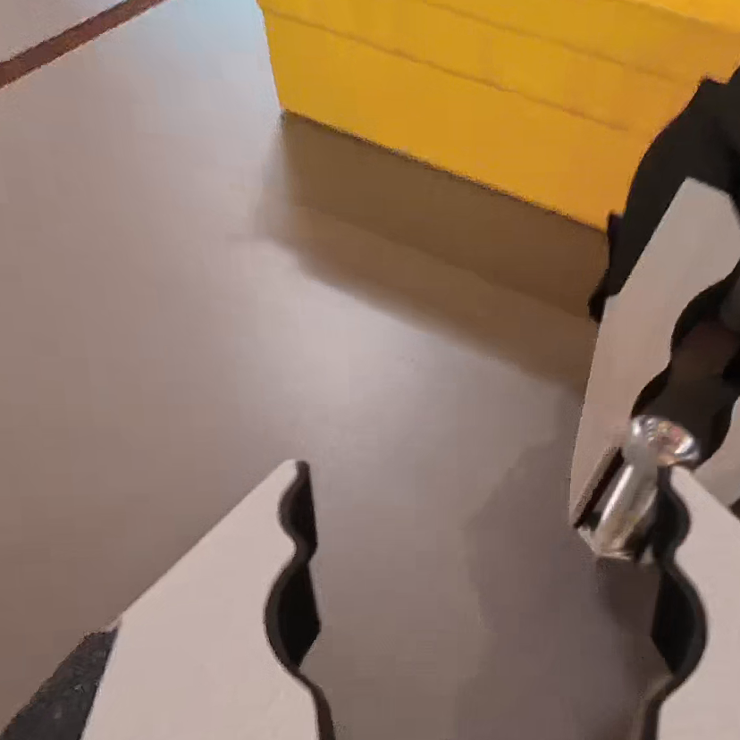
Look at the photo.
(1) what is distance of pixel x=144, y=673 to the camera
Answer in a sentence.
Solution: The range from the camera to pixel x=144, y=673 is 8.3 centimeters.
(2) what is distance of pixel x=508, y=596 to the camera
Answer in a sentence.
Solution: The range from the camera to pixel x=508, y=596 is 21.4 centimeters.
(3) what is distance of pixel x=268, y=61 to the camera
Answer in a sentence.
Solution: The range from the camera to pixel x=268, y=61 is 52.8 centimeters.
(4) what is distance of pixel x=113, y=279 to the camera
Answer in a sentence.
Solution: The range from the camera to pixel x=113, y=279 is 34.1 centimeters.
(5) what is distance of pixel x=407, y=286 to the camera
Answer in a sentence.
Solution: The range from the camera to pixel x=407, y=286 is 34.4 centimeters.
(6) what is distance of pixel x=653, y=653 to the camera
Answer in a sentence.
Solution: The range from the camera to pixel x=653, y=653 is 19.6 centimeters.
